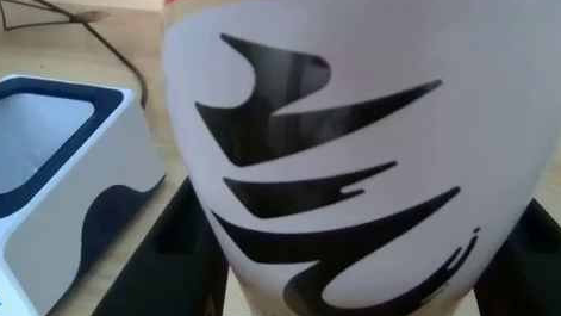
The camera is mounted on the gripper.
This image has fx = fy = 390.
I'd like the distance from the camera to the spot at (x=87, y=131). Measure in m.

0.207 m

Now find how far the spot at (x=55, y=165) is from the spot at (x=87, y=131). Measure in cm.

2.4 cm

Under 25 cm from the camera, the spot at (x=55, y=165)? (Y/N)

Y

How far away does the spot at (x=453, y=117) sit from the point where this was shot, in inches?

2.1 in

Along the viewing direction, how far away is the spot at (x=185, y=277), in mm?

76 mm

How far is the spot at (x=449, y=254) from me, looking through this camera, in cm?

6.8 cm

